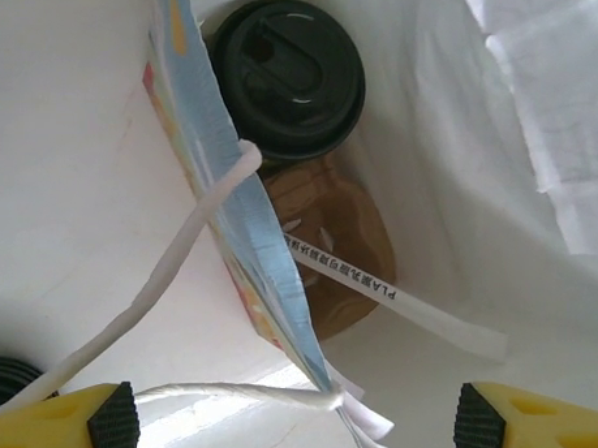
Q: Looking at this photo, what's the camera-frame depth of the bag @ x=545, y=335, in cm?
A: The z-distance from the camera to the bag @ x=545, y=335 is 24.6 cm.
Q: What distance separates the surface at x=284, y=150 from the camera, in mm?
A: From the lens, the surface at x=284, y=150 is about 270 mm away.
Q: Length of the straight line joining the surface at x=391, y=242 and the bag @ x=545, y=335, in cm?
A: The actual distance between the surface at x=391, y=242 and the bag @ x=545, y=335 is close to 15.1 cm.
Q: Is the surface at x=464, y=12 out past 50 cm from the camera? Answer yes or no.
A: No.
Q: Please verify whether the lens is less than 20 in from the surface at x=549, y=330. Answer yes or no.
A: Yes.
